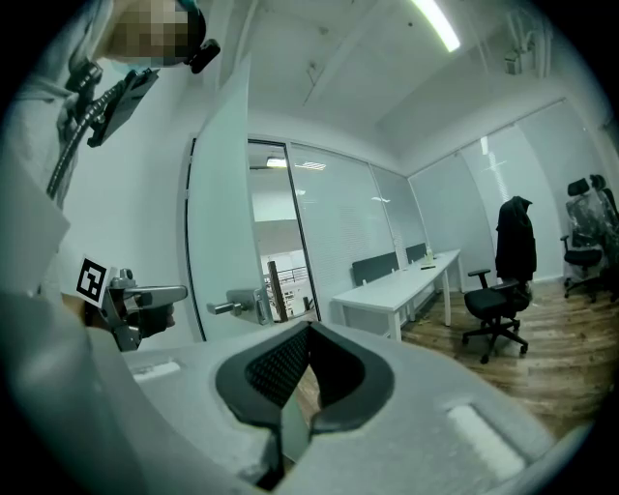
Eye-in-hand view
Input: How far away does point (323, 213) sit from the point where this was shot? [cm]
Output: Its depth is about 132.9 centimetres.
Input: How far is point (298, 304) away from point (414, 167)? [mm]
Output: Somewhere around 4139 millimetres.
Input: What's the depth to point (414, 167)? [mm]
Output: Close to 2201 millimetres.
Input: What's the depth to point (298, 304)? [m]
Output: 3.819 metres.
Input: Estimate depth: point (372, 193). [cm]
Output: Around 174.2 centimetres.
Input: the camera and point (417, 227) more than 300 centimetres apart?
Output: nope
